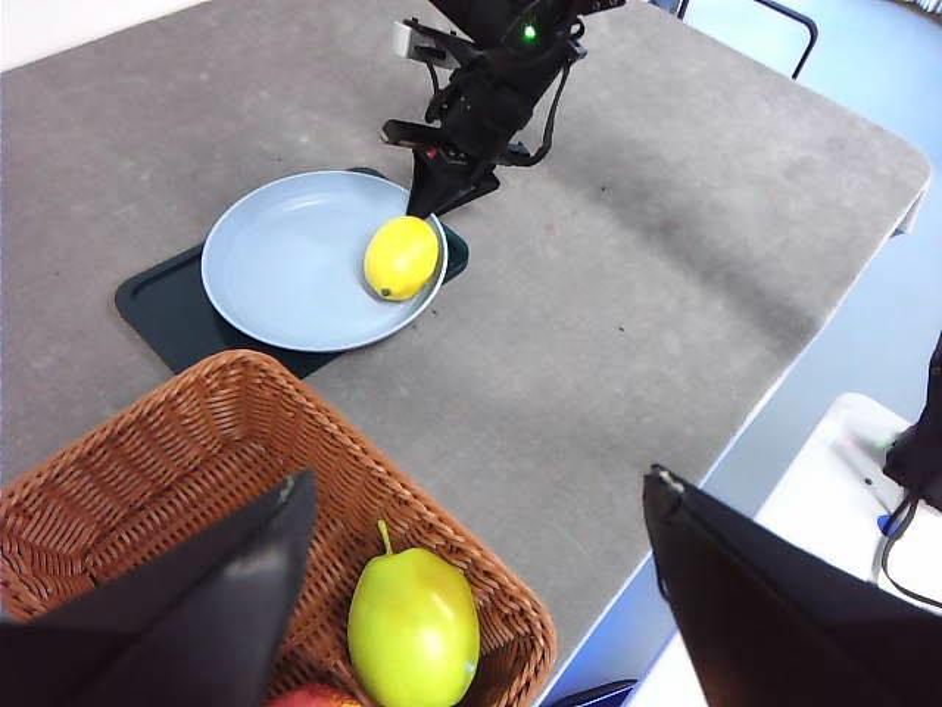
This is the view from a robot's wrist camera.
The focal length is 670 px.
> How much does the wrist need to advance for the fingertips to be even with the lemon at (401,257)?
42.4 cm
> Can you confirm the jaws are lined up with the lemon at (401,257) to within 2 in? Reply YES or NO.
NO
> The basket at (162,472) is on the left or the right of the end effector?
left
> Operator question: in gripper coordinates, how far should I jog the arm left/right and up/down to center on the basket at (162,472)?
left: 21.2 cm, down: 15.7 cm
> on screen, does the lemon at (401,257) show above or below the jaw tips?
above
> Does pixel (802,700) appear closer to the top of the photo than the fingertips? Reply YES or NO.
NO
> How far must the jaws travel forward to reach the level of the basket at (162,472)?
27.5 cm
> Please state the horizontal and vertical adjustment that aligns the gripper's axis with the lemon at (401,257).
left: 6.6 cm, down: 4.4 cm
